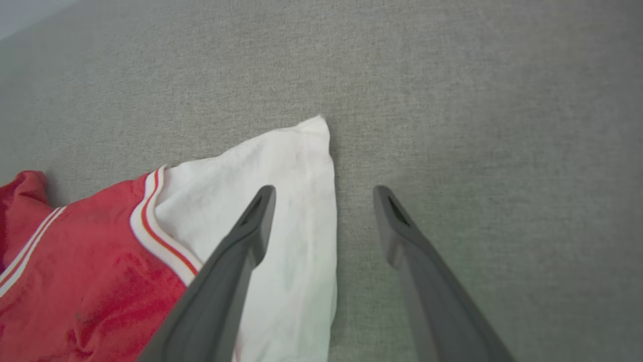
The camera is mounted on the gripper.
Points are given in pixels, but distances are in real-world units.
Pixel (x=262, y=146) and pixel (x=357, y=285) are 0.098 m apart.
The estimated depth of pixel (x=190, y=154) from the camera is 0.175 m.
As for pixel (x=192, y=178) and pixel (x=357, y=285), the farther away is pixel (x=192, y=178).
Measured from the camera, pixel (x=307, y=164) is 0.142 m away.
